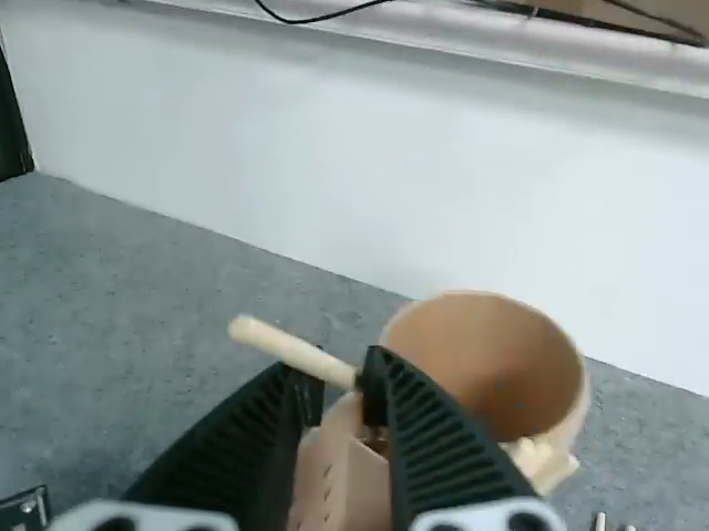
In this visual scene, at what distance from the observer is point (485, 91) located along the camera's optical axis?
0.391 meters

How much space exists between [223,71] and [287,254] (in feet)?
0.638

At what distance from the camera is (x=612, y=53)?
323mm

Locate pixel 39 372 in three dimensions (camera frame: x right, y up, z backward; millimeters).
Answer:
(-240, -78, -367)

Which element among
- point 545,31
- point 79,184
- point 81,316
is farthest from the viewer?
point 79,184

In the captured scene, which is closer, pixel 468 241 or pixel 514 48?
pixel 514 48

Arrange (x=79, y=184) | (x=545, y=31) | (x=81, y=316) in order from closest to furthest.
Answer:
1. (x=545, y=31)
2. (x=81, y=316)
3. (x=79, y=184)

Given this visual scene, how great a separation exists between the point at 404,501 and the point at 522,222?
0.376 metres

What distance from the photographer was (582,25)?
0.330 meters

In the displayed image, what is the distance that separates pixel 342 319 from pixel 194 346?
5.09 inches

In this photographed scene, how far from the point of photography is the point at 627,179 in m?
0.377

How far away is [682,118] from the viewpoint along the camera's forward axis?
344 mm

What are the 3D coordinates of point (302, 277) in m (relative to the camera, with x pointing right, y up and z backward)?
(-0.065, -0.011, -0.505)

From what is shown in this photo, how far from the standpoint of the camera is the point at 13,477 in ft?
0.977

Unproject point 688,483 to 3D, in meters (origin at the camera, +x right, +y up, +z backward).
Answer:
(0.223, -0.152, -0.346)

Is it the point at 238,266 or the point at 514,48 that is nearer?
the point at 514,48

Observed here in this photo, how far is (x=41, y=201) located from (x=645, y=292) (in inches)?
24.61

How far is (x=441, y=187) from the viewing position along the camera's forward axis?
44.3 centimetres

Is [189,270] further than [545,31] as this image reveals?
Yes

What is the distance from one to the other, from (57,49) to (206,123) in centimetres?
19.9

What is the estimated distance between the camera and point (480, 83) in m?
0.390

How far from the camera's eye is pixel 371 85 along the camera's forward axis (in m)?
0.427

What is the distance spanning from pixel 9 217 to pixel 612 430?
2.025 ft
